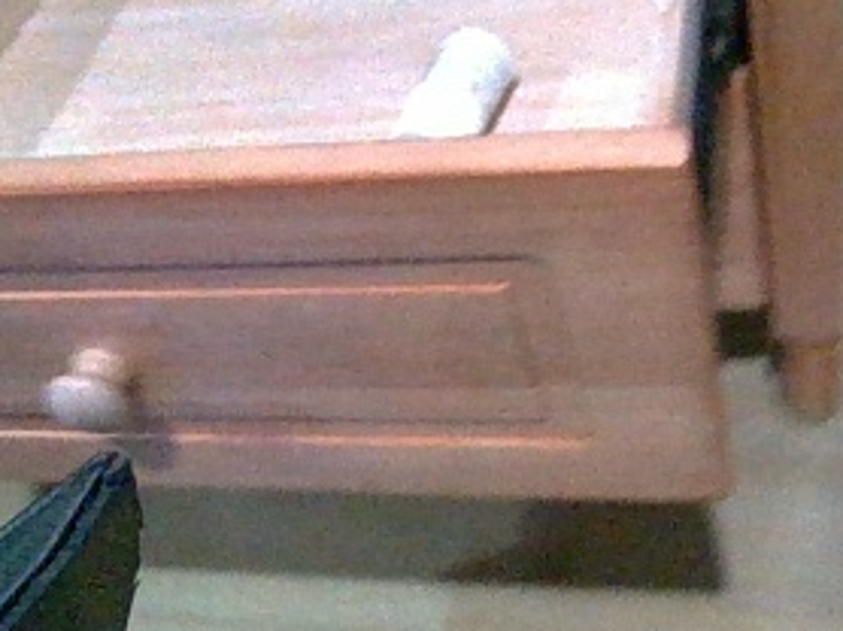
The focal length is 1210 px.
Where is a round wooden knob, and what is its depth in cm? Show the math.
Position in the image: (89, 398)
Edges: (47, 391), (128, 391)
Span in pixels = 128 - 47 = 81 px
Physical span ≈ 2.4 cm
Depth = focal length · physical span / span in pixels = 1210 · 2.4 / 81 = 35.9 cm
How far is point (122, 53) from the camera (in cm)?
53.8
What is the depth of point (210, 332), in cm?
34.2
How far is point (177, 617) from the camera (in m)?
0.71
